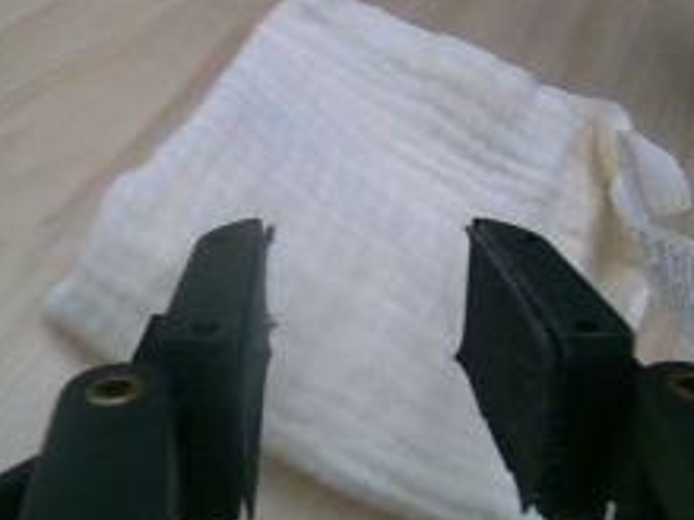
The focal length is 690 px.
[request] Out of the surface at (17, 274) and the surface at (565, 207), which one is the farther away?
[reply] The surface at (565, 207).
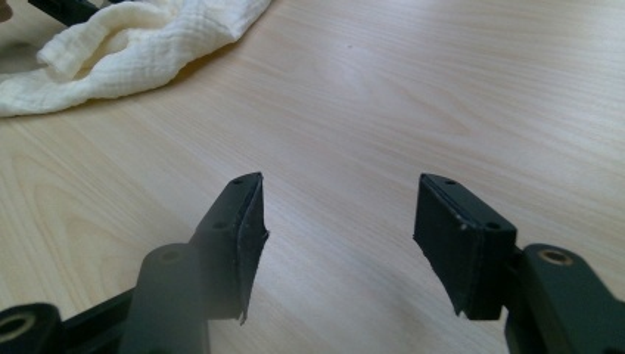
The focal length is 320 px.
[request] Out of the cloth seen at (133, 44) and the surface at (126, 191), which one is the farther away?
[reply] The cloth seen at (133, 44).
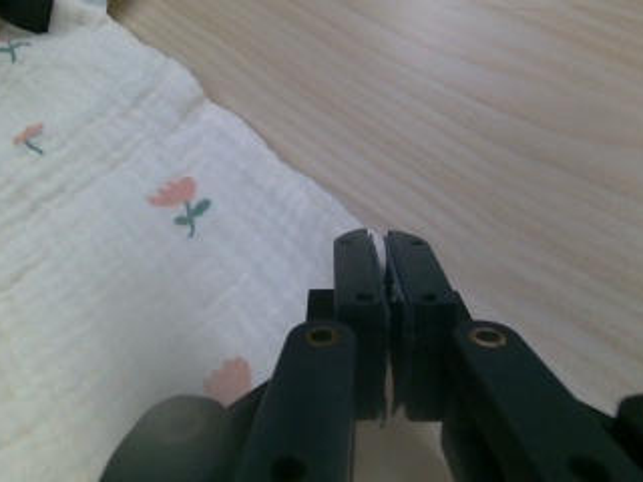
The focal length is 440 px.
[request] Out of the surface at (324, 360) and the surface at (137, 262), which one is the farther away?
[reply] The surface at (137, 262).
